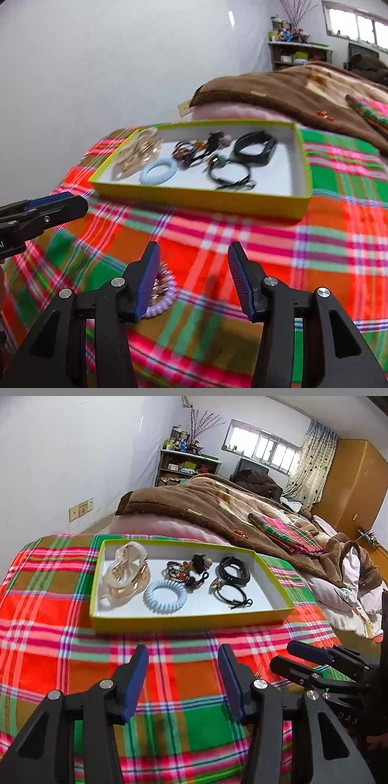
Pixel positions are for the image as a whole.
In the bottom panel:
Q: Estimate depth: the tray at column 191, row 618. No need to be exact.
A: 19 centimeters
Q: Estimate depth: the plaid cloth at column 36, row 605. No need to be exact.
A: 17 centimeters
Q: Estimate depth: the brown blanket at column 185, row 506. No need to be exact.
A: 48 centimeters
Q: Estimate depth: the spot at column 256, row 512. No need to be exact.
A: 89 centimeters
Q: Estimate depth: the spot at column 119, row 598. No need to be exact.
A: 21 centimeters
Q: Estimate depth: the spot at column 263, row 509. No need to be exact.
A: 101 centimeters
